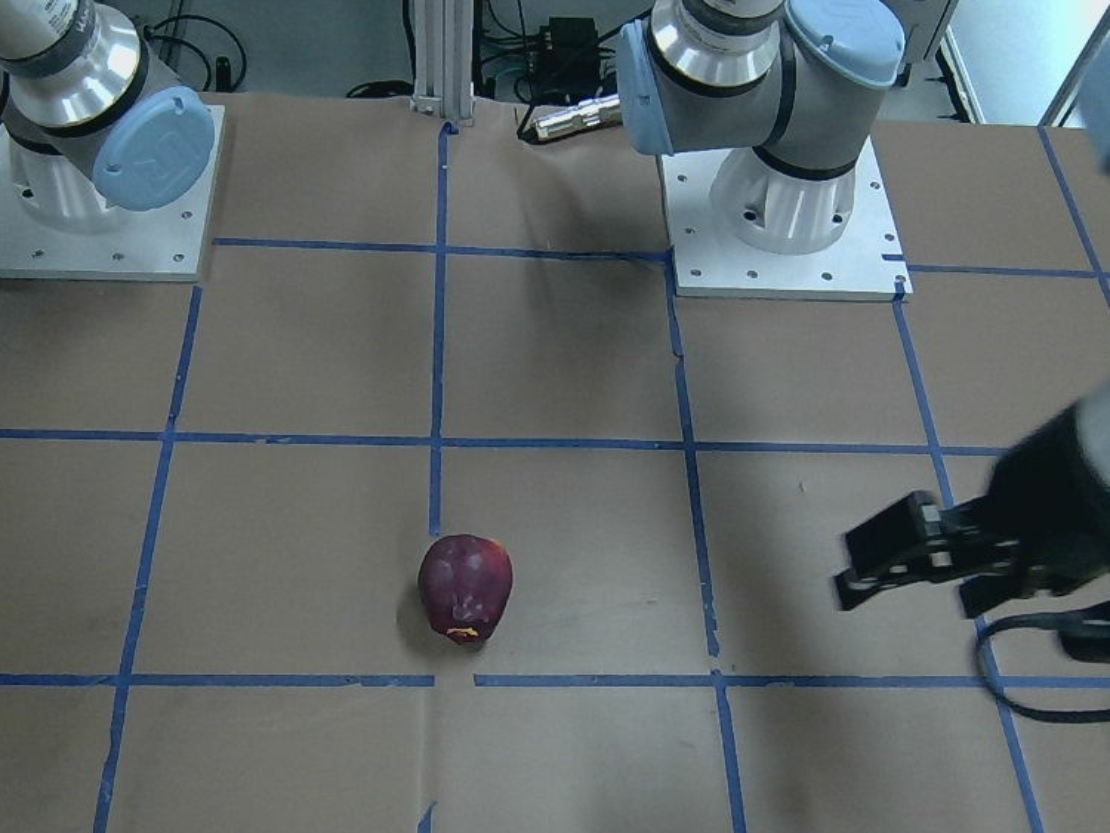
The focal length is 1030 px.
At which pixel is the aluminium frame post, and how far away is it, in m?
(441, 17), 1.089 m
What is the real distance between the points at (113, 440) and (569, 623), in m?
0.453
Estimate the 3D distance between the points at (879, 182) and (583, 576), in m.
0.608
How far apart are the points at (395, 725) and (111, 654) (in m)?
0.244
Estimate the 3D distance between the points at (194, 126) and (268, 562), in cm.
38.0
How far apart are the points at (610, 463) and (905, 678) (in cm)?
32.0
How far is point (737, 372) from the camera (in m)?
1.035
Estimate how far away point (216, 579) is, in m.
0.896
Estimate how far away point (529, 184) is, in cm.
114.7
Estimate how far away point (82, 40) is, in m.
0.787
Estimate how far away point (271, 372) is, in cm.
100.1
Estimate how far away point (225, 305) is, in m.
1.041
